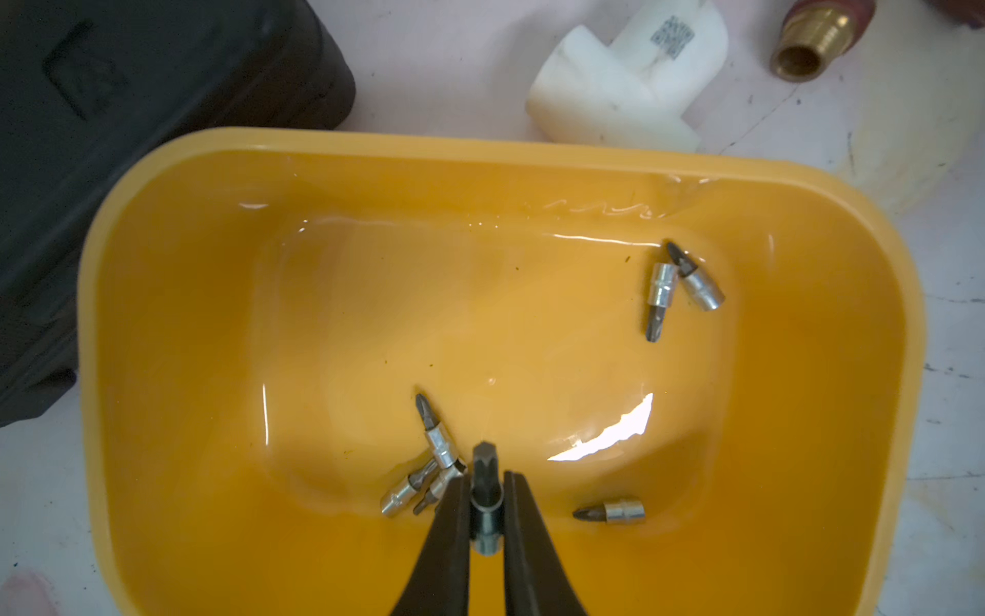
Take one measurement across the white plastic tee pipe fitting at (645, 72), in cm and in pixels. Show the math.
Actual size ≈ 6.2 cm
Edges: (544, 65), (713, 77)
Size in pixels = √((713 - 544)² + (77 - 65)²) = 169 px
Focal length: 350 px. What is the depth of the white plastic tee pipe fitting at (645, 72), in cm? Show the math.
Depth = focal length × actual size / size in pixels = 350 × 6.2 / 169 = 12.8 cm
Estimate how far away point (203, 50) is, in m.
0.10
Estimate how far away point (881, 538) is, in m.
0.10
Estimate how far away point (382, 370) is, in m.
0.17
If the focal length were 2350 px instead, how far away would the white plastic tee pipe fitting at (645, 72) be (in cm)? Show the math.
Depth = focal length × actual size / size in pixels = 2350 × 6.2 / 169 = 86.2 cm
